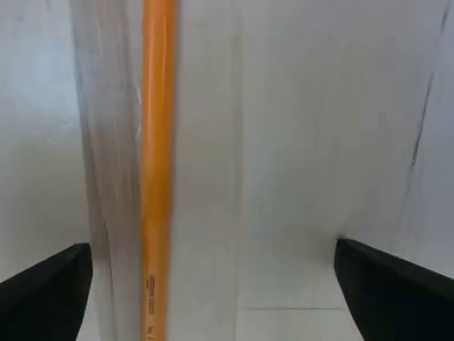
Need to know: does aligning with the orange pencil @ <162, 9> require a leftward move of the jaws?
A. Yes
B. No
A.

